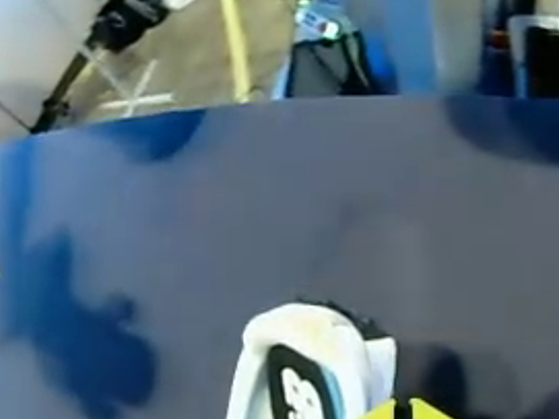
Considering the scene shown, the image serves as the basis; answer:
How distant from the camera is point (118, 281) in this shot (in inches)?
17.45

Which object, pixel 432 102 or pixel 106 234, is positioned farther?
pixel 106 234

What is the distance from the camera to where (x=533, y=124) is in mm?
337

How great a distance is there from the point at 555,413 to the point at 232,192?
1.128ft

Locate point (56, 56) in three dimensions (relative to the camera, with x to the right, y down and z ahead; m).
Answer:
(-1.253, -0.801, 2.039)

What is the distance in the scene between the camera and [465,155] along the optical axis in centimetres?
35.0

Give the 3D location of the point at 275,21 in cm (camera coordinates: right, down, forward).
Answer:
(-5.6, -79.3, 175.2)

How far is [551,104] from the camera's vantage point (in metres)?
0.338

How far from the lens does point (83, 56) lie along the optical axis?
2.189m

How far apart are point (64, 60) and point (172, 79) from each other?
805 millimetres

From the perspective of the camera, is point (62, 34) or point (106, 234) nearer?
point (106, 234)

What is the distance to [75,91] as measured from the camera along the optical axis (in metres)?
2.165

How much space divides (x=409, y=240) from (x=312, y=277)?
0.086 meters

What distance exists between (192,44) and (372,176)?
177.1 centimetres

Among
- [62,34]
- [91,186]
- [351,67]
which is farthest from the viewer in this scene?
[62,34]

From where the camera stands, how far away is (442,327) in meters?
0.300

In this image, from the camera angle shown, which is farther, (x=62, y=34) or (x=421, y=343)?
(x=62, y=34)

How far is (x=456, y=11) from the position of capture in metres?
0.613

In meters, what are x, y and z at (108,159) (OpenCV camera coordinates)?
(-0.225, -0.064, 0.533)

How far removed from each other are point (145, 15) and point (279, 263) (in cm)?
212.0

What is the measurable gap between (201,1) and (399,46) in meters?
1.709

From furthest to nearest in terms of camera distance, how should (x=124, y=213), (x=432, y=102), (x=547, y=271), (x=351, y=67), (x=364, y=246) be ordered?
1. (x=351, y=67)
2. (x=124, y=213)
3. (x=432, y=102)
4. (x=364, y=246)
5. (x=547, y=271)

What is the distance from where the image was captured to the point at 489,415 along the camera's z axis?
260 millimetres
